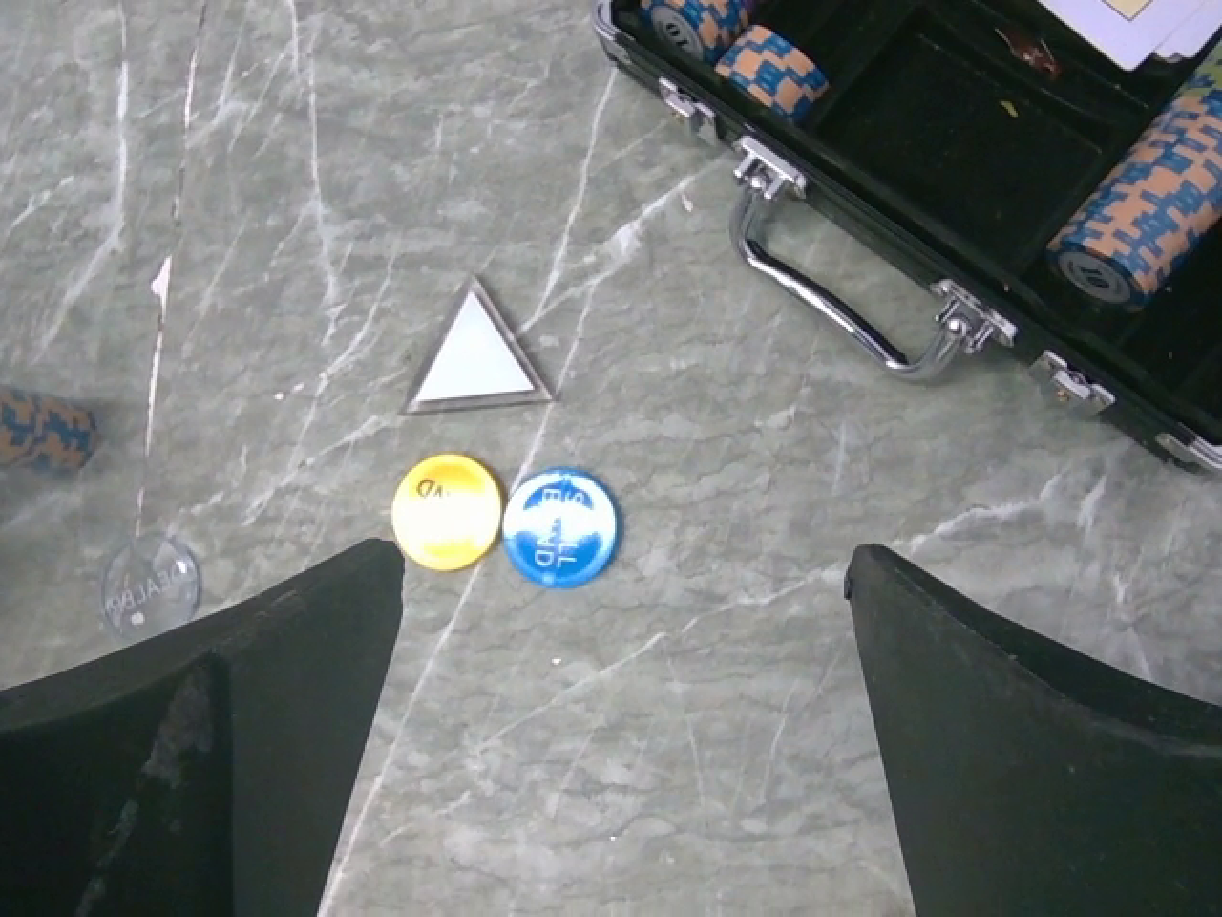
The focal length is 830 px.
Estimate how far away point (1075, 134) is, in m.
0.325
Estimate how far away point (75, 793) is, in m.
0.067
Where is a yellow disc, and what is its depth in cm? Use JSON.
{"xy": [449, 495], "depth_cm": 35.9}
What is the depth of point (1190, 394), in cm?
30.2
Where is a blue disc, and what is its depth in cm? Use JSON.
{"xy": [562, 524], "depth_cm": 34.8}
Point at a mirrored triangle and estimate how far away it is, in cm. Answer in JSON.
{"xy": [478, 373], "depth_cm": 36.1}
